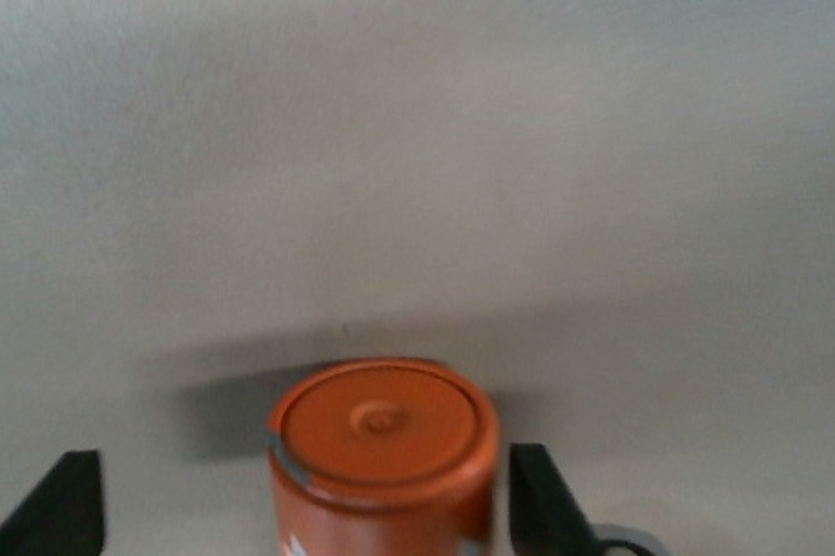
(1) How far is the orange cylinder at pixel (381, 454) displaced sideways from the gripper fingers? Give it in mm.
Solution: Right 16 mm
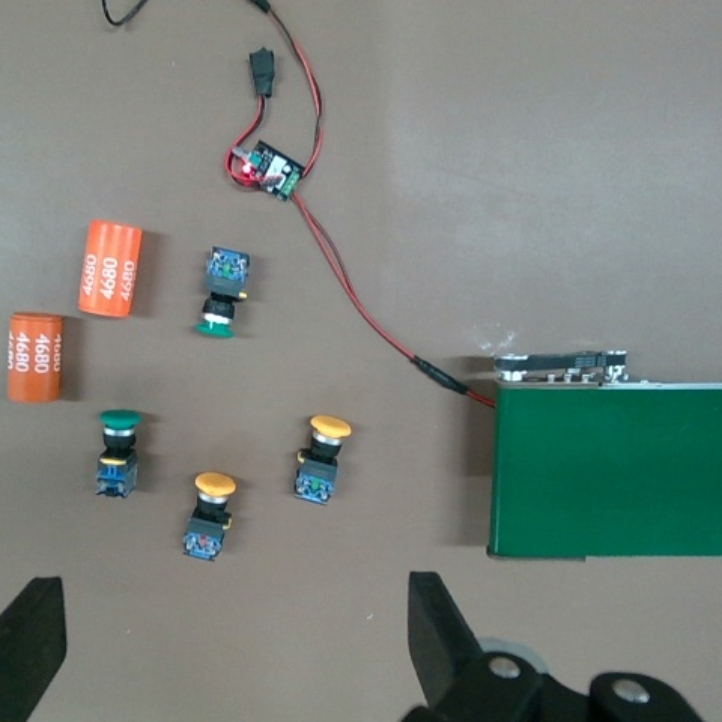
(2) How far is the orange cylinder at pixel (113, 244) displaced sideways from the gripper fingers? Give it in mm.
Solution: Left 132 mm
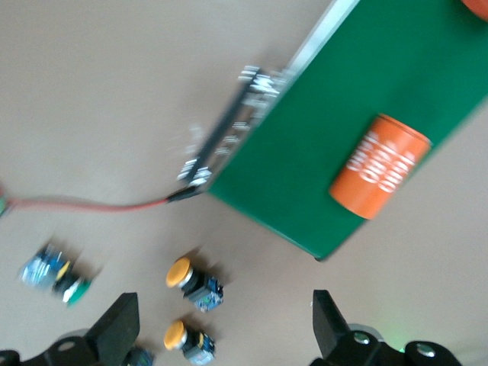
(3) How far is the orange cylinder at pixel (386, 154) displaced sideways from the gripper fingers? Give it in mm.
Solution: Right 130 mm
